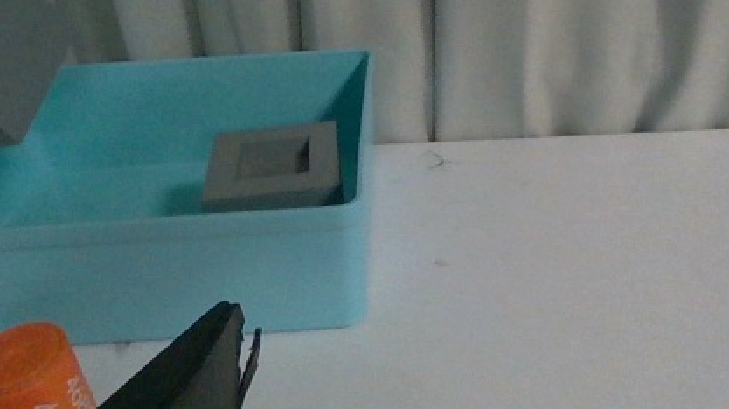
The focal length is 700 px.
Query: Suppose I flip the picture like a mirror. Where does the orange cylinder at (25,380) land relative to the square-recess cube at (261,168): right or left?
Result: Right.
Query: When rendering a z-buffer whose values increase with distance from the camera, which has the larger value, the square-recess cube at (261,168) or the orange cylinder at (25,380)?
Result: The square-recess cube.
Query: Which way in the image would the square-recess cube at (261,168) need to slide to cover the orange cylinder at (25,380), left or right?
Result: Left.
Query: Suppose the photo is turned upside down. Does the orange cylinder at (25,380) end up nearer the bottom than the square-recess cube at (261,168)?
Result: No.
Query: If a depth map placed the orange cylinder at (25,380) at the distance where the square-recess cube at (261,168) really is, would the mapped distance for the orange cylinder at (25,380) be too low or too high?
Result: Too high.
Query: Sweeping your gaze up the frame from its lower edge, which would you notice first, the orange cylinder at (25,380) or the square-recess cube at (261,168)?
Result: The orange cylinder.
